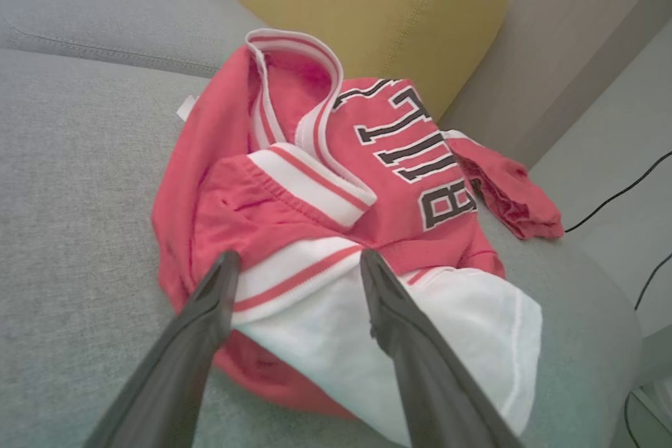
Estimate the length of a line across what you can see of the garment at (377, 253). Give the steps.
Physical size ≈ 19.5 cm
Edges: (167, 169), (541, 318)
Size in pixels = sqrt((541 - 167)^2 + (318 - 169)^2) = 403 px
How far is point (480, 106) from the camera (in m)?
0.749
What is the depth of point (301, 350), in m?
0.103
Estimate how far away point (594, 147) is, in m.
0.768
